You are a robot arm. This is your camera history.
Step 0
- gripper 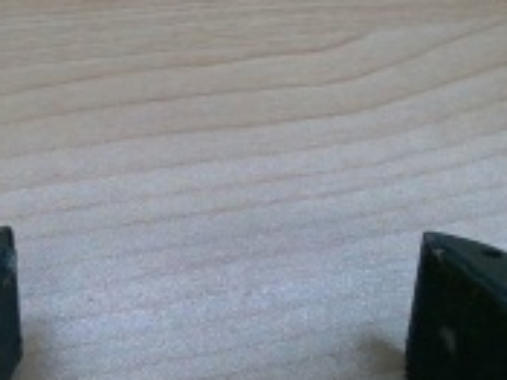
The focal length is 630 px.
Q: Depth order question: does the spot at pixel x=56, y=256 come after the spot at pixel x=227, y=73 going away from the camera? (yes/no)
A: No.
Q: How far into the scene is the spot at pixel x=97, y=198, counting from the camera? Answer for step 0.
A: Roughly 0.117 meters.
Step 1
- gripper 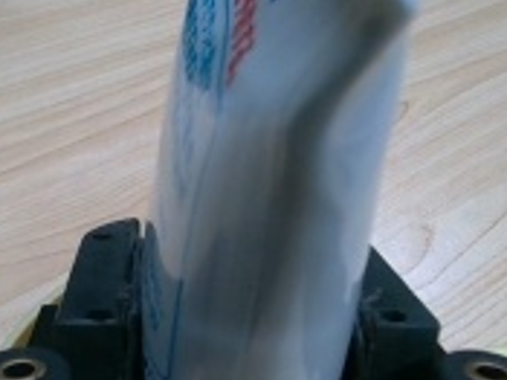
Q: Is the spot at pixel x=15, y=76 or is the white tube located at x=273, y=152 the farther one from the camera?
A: The spot at pixel x=15, y=76.
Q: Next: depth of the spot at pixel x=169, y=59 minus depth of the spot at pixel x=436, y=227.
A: Roughly 0.048 meters.
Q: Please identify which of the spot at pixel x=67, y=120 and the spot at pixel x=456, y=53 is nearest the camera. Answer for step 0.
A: The spot at pixel x=67, y=120.
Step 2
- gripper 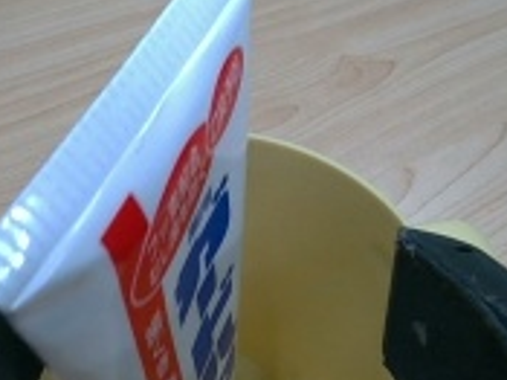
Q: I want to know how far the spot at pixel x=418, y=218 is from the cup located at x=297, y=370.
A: Roughly 0.110 meters.
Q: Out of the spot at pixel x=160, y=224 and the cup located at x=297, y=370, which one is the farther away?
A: The cup located at x=297, y=370.
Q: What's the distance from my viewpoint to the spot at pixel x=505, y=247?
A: Roughly 0.281 meters.
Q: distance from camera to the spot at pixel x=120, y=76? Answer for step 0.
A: Roughly 0.135 meters.
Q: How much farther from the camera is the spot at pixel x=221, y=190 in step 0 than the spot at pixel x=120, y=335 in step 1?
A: 0.047 meters.
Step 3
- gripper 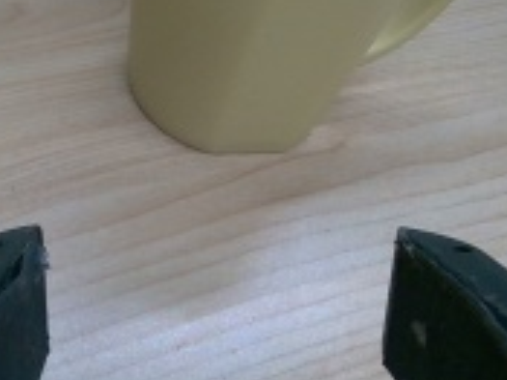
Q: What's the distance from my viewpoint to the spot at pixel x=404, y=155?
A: Roughly 0.244 meters.
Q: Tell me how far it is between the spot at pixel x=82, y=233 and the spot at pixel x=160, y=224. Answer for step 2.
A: Roughly 0.022 meters.
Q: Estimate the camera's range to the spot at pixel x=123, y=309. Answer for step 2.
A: Roughly 0.067 meters.
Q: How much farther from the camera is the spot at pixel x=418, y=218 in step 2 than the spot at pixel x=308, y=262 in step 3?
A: 0.087 meters.
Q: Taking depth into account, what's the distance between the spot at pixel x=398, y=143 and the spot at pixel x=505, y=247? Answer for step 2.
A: Roughly 0.068 meters.
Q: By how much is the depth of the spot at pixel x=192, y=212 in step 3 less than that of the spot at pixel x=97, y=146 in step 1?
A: 0.082 meters.
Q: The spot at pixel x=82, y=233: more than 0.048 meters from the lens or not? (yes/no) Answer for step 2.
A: Yes.
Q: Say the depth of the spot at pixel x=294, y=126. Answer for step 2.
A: Roughly 0.310 meters.
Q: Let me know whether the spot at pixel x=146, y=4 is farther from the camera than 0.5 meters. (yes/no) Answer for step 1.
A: No.
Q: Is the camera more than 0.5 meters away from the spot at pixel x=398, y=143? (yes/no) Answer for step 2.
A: No.
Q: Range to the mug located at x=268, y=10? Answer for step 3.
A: Roughly 0.168 meters.
